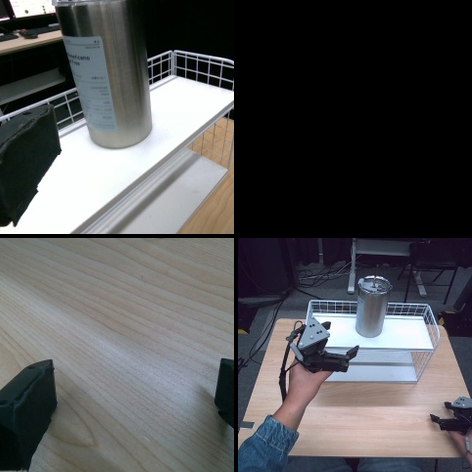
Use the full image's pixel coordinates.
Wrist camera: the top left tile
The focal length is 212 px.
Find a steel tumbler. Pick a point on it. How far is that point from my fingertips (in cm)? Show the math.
Where the fingertips would meet: at (167, 120), depth ≈ 11.2 cm
Steel tumbler: at (107, 73), depth ≈ 20.9 cm
Forward = object depth - fingertip depth = 20.9 - 11.2 = 9.7 cm
Right of the fingertips ≈ -5.0 cm
Down from the fingertips ≈ -4.5 cm
Straight-line distance = √(forward² + right² + down²) = √(9.7² + (-5.0)² + (-4.5)²) = 11.8 cm
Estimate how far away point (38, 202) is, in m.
0.210
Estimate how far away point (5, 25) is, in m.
1.708
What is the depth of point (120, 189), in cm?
21.1
